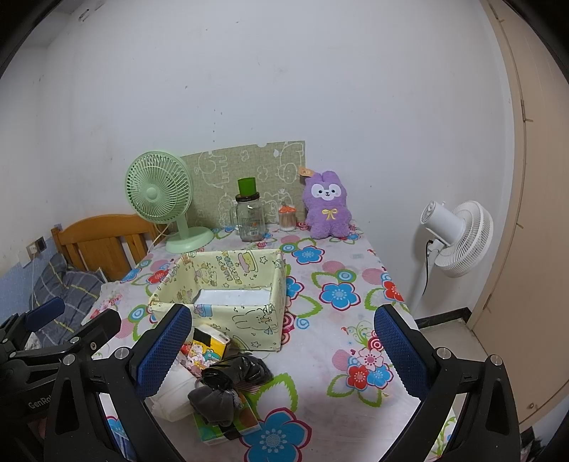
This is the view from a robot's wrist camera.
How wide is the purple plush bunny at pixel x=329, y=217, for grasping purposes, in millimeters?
I'd put it at 119 mm.
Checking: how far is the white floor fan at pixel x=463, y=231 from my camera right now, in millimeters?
About 546 mm from the camera.
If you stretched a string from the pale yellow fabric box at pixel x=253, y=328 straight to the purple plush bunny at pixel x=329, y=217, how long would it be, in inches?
Just about 16.7 in.
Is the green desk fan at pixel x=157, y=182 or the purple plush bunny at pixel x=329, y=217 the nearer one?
The green desk fan is the nearer one.
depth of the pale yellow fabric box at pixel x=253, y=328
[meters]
It's about 0.278 m away.
